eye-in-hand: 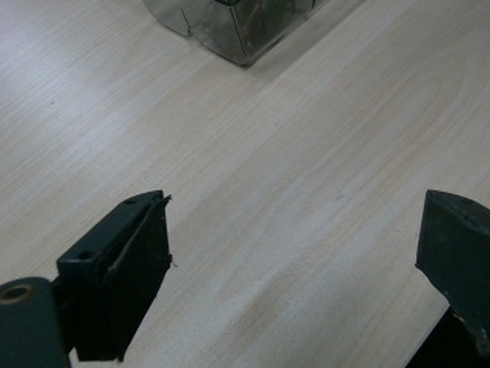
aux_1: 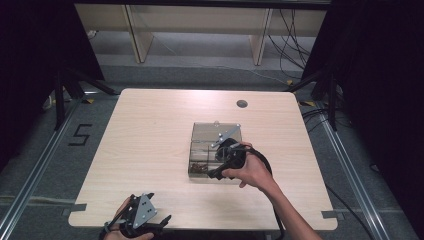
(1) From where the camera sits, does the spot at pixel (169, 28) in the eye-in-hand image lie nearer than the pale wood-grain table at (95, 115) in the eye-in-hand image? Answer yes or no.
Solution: no
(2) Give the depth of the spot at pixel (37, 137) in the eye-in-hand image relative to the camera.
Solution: about 22.6 centimetres
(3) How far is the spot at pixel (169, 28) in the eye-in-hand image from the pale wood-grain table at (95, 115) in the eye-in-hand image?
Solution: about 9.2 centimetres
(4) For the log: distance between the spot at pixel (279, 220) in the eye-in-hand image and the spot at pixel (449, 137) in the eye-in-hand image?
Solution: about 8.9 centimetres
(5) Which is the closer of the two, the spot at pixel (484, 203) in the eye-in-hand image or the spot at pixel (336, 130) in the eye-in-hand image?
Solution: the spot at pixel (484, 203) in the eye-in-hand image
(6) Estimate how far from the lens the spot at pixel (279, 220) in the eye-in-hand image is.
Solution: about 15.1 centimetres
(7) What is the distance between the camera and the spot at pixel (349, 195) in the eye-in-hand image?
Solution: about 14.8 centimetres
